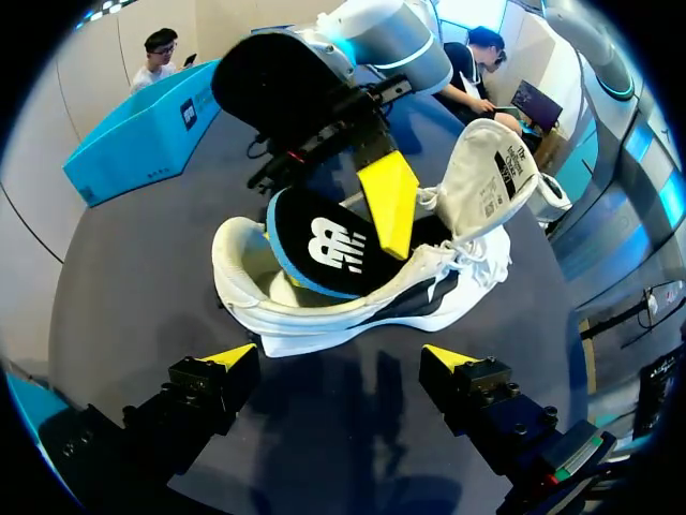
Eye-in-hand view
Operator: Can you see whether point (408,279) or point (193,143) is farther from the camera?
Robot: point (193,143)
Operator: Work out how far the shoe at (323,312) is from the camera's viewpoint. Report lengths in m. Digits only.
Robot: 0.121
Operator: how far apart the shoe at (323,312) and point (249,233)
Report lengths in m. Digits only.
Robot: 0.061
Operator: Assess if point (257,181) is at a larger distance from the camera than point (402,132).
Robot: No.
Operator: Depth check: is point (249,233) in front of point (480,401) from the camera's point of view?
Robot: No.
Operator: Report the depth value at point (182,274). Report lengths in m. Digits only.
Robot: 0.212
